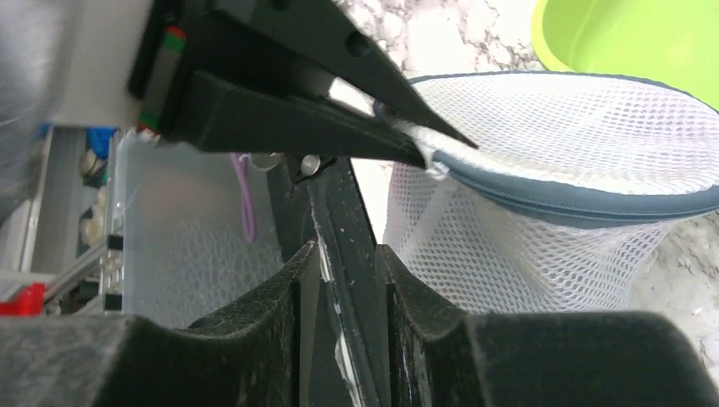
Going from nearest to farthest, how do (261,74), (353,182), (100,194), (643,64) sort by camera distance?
(261,74)
(643,64)
(353,182)
(100,194)

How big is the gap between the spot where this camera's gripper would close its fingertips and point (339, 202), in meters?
0.27

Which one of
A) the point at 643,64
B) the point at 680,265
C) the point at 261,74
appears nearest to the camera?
the point at 261,74

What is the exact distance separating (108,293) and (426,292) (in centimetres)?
73.2

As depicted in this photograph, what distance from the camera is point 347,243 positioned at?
40.1 centimetres

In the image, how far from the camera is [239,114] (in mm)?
107

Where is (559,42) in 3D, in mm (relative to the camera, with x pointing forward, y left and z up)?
(282, -153, 127)

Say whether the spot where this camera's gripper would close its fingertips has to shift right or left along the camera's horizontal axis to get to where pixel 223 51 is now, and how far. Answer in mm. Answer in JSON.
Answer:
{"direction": "left", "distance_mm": 32}

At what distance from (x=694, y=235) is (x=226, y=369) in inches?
12.15

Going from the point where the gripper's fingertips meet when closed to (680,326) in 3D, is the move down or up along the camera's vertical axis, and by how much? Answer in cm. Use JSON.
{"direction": "down", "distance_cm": 5.9}

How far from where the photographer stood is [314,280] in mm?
125

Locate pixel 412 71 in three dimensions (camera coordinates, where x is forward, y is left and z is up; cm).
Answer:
(41.3, -5.7, 15.2)

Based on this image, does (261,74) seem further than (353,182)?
No

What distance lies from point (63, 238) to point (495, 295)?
2.51 metres

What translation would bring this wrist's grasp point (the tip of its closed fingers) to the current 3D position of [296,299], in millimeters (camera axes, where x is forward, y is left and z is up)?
(-58, 10, -5)

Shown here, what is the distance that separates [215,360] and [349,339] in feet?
1.11

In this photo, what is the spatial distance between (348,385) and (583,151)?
295mm

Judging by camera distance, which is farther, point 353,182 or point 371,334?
point 353,182

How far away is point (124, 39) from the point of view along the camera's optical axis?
0.314 ft

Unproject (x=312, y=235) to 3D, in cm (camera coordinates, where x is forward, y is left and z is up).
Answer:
(42.9, 5.8, -3.4)

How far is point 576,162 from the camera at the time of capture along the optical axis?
157 mm

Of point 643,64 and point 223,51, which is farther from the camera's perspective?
point 643,64

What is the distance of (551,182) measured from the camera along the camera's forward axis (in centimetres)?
11.7

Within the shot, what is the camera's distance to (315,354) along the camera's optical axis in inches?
15.03

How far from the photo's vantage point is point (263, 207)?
1.607ft

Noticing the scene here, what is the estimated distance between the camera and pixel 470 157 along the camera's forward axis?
13.2cm

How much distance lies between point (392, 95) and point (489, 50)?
281 millimetres
